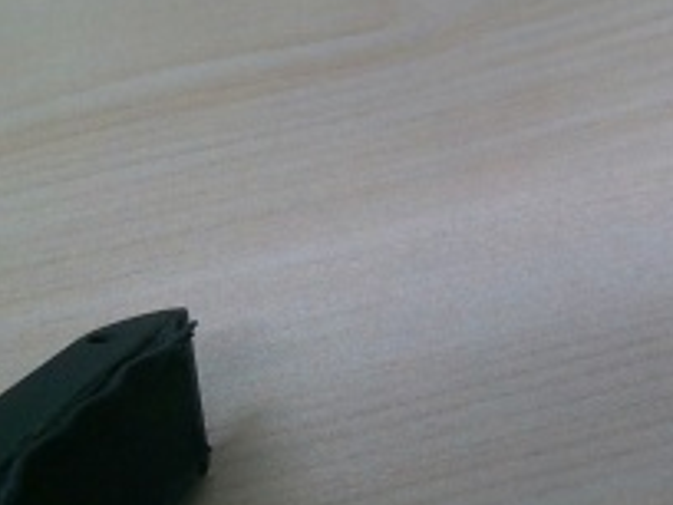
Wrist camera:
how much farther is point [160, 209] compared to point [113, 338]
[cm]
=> 4.0
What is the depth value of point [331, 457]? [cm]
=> 10.4
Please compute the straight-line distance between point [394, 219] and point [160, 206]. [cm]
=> 3.9
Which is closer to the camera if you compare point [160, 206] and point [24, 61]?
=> point [160, 206]
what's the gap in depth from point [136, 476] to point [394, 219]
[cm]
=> 3.8
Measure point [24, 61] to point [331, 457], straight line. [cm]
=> 9.5
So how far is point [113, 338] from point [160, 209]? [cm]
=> 4.4
